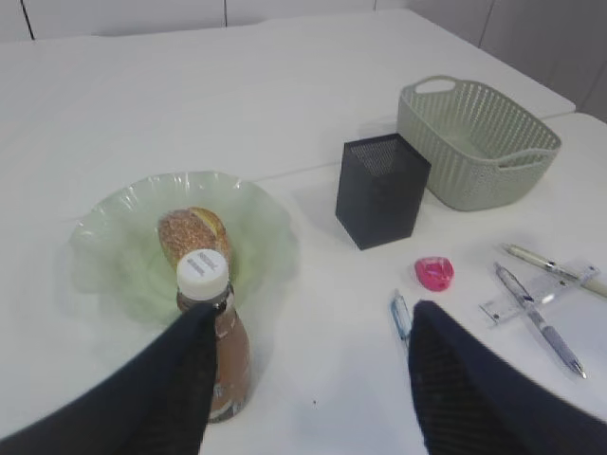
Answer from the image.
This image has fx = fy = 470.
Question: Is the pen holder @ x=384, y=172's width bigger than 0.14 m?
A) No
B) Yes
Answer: A

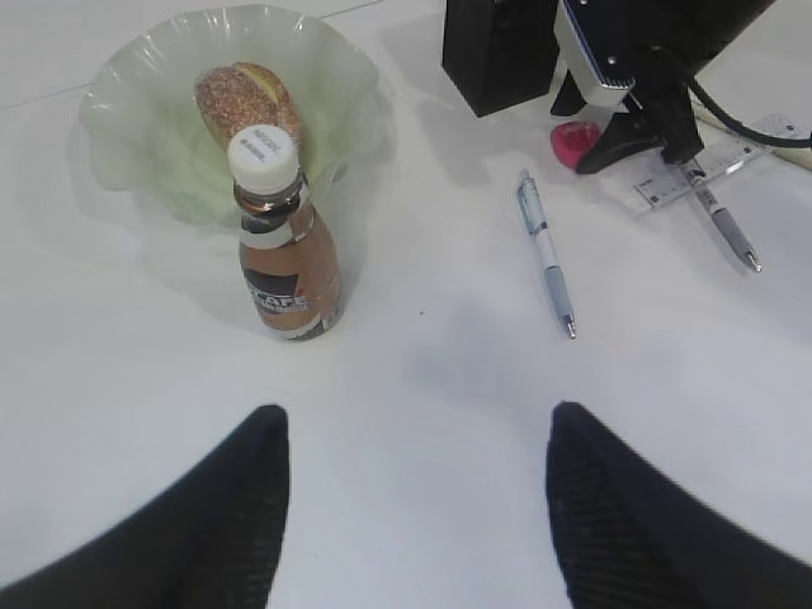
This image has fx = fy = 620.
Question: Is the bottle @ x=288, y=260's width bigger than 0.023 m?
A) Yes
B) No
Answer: A

